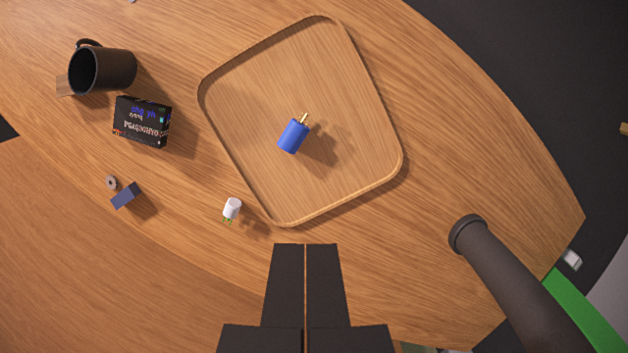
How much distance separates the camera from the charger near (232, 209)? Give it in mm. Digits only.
391
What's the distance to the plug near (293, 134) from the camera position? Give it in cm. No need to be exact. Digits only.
35
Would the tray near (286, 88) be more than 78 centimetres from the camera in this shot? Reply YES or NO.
NO.
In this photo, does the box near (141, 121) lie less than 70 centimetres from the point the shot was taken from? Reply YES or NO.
YES.
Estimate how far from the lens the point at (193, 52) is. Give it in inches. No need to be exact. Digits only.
13
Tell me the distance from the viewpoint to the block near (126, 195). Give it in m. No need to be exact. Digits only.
0.39
